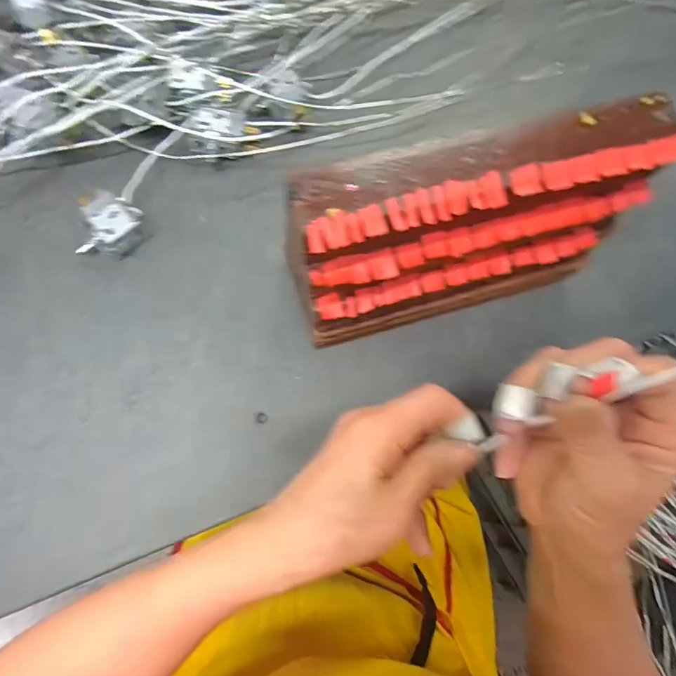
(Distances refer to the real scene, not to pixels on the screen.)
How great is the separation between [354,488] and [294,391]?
16.6cm

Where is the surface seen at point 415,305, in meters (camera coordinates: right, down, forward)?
(0.061, -0.025, 0.324)

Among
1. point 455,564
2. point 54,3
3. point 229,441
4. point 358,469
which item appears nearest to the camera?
point 358,469

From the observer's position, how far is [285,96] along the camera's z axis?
39.6 centimetres

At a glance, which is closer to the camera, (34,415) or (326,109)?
(34,415)

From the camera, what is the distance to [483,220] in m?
0.266

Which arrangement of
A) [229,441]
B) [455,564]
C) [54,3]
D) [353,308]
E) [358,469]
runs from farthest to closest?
[455,564] → [54,3] → [229,441] → [353,308] → [358,469]

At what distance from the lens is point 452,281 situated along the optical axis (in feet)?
0.971

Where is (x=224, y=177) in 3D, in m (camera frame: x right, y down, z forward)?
(-0.106, -0.148, 0.386)

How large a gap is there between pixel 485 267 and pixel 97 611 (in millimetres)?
315

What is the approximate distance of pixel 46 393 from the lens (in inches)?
12.54

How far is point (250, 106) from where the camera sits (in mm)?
407

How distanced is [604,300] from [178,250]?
1.260 feet

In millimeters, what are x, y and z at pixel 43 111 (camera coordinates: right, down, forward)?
(-255, -195, 361)

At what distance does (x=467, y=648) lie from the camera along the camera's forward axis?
400 millimetres

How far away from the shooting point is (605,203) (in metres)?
0.276

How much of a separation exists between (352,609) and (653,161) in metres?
0.397

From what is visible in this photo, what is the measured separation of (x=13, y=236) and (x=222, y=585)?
1.169ft

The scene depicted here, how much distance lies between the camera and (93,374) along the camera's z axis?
1.081 feet

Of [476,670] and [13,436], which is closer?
[13,436]

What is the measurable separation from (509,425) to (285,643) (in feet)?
0.843

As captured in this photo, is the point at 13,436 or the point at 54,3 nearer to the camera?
the point at 13,436

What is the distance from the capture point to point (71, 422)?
0.317m
